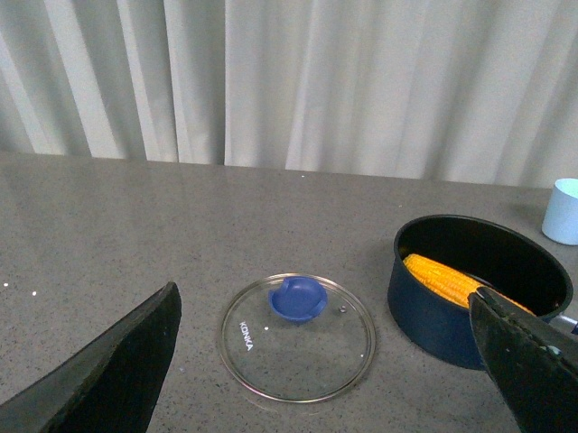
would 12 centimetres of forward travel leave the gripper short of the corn Yes
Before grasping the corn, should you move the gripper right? Yes
